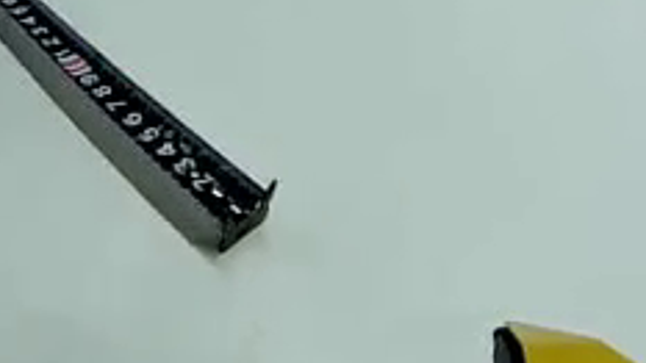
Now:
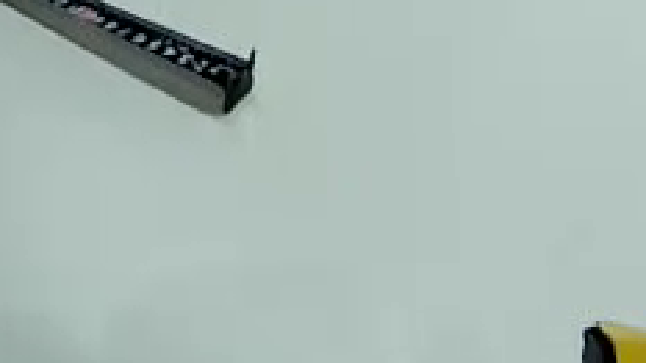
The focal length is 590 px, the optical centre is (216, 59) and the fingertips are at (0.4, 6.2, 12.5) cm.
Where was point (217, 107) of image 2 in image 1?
[211, 242]
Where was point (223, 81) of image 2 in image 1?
[223, 213]
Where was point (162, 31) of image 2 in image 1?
[164, 117]
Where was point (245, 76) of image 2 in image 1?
[255, 209]
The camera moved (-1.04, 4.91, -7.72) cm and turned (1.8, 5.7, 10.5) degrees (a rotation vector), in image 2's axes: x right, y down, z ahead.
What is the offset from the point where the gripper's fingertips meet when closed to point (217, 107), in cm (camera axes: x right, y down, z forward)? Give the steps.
Match in image 1: (211, 242)
Lens distortion: small
Without the rotation = (211, 242) rotated by (-1.8, -5.7, -10.5) degrees = (188, 266)
Parallax in y = 266 - 107 = 159 px
Pixels from centre = 266 - 59 = 207 px
Depth = (focal length × move down - pixels from centre × move ahead) / parallax = (590 × 4.91 - 207 × (-7.72)) / 159 = (2896.9 - (-1598.04)) / 159 = 4494.94 / 159 = 28.3 cm
Right of the camera = (x - centre x) × depth / focal length = (217 - 216) × 28.3 / 590 = 0.0 cm
Down from the camera = (y - centre y) × depth / focal length = (107 - 59) × 28.3 / 590 = 2.3 cm
Offset = (right, down, depth) - fingertips = (0.0, 2.3, 28.3) - (0.4, 6.2, 12.5) = (-0.4, -3.9, 15.8) cm
Between the fingers? no
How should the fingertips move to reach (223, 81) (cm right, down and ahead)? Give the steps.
Match in image 1: (223, 213)
Lens distortion: small
Without the rotation = (223, 213) rotated by (-1.8, -5.7, -10.5) degrees = (194, 235)
Parallax in y = 235 - 81 = 154 px
Pixels from centre = 235 - 59 = 176 px
Depth = (focal length × move down - pixels from centre × move ahead) / parallax = (590 × 4.91 - 176 × (-7.72)) / 154 = (2896.9 - (-1358.72)) / 154 = 4255.62 / 154 = 27.6 cm
Right of the camera = (x - centre x) × depth / focal length = (223 - 216) × 27.6 / 590 = 0.3 cm
Down from the camera = (y - centre y) × depth / focal length = (81 - 59) × 27.6 / 590 = 1.0 cm
Offset = (right, down, depth) - fingertips = (0.3, 1.0, 27.6) - (0.4, 6.2, 12.5) = (-0.1, -5.2, 15.1) cm
Between the fingers? no
